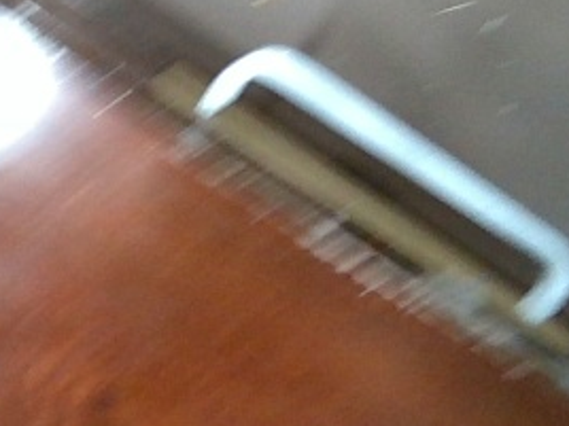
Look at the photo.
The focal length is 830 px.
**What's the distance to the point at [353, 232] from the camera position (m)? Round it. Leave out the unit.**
0.29

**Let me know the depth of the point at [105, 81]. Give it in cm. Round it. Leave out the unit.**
27

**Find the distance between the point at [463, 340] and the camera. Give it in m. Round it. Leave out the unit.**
0.29

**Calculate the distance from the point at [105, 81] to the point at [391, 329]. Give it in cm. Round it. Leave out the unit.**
13

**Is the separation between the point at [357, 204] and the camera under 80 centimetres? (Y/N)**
Y.

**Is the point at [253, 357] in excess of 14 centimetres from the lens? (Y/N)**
Y.

